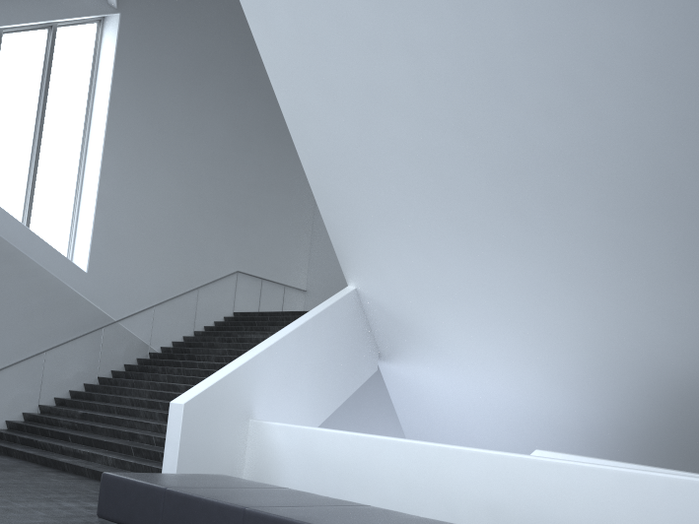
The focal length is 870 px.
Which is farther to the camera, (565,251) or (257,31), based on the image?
(257,31)

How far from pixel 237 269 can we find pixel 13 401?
7627 mm

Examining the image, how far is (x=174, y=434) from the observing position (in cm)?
1135

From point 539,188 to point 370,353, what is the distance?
7.47m

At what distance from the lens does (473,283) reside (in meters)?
13.8

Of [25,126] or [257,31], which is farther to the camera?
[25,126]

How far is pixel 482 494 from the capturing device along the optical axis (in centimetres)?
981

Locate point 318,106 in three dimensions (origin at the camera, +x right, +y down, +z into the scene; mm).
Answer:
(-468, -2363, 13442)

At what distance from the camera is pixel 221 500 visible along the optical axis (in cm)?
715

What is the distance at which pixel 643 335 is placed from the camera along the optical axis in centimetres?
1172

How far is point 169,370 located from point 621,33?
1239 cm

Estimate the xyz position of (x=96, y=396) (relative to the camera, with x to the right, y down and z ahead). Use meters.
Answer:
(-5.09, 2.70, 17.38)

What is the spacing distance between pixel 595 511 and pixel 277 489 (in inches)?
127

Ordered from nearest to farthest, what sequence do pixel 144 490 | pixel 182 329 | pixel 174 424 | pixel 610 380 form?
pixel 144 490 → pixel 174 424 → pixel 610 380 → pixel 182 329

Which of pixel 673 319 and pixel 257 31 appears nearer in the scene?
pixel 673 319

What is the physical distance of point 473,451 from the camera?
10.0 meters

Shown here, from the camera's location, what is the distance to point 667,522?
8240 millimetres

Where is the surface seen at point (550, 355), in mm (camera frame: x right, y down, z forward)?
(3146, 1461, 13684)

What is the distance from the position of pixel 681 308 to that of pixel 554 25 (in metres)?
3.96

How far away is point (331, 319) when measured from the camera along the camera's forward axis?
15.9 m

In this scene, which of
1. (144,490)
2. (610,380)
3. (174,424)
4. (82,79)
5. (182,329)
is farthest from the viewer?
(182,329)

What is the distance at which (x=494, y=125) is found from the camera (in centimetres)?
1094

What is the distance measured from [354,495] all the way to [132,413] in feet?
19.4
